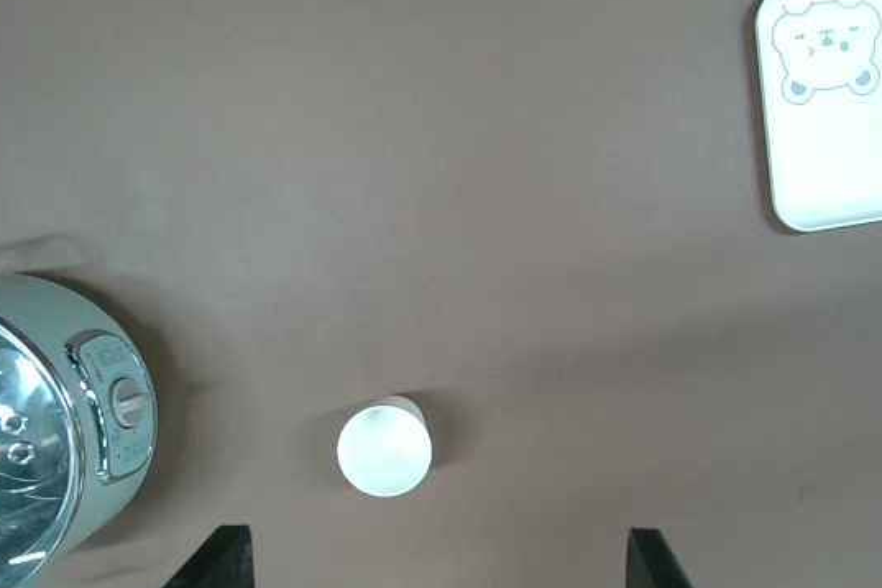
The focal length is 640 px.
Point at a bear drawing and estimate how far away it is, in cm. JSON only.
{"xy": [826, 43], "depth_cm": 57.8}
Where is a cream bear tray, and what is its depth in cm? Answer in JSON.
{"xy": [877, 61], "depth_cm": 58.2}
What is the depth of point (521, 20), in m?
0.567
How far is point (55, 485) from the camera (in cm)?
51.6
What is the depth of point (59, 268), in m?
0.573
